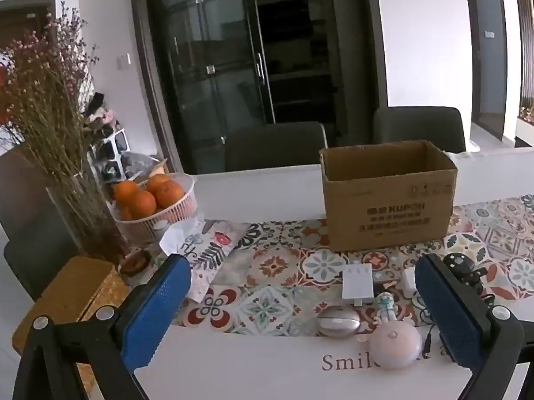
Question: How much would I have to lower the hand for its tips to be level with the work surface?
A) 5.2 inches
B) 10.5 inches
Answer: B

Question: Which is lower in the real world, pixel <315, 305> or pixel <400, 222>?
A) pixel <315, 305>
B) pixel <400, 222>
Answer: A

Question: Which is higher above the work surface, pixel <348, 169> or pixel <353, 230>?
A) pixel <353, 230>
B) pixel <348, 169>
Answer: B

